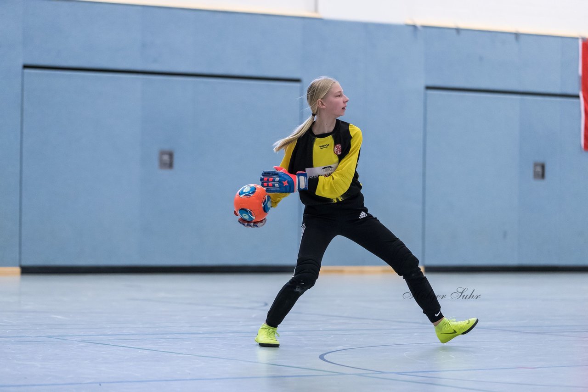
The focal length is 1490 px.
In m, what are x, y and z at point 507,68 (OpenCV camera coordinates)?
(3.79, -2.27, 26.45)

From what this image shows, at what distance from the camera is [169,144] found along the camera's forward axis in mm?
23750

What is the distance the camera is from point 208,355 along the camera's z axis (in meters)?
8.44

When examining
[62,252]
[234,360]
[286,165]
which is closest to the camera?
[234,360]

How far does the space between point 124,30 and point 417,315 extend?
11.6m

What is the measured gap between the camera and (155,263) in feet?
78.0

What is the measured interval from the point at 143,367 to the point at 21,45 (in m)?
15.7

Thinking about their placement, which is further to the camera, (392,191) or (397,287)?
(392,191)

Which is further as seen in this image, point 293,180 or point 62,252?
point 62,252

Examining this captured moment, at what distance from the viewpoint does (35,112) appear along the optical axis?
22734 millimetres

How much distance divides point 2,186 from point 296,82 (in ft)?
17.1

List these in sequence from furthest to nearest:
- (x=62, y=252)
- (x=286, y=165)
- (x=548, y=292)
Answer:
(x=62, y=252) → (x=548, y=292) → (x=286, y=165)

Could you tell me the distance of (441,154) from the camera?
25797 millimetres

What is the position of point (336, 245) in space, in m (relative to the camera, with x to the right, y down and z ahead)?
(0.70, 0.83, 24.91)

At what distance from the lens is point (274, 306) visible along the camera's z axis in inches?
368

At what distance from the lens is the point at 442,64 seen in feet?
84.7

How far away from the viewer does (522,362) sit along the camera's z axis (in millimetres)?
8187

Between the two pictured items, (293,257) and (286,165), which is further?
(293,257)

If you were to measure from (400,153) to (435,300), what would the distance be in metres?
15.9

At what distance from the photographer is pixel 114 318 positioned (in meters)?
12.1

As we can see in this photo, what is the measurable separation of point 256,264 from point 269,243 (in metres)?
0.42

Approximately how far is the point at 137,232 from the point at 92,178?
3.75ft

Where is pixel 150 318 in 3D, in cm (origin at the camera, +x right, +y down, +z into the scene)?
(-116, 100, 1214)
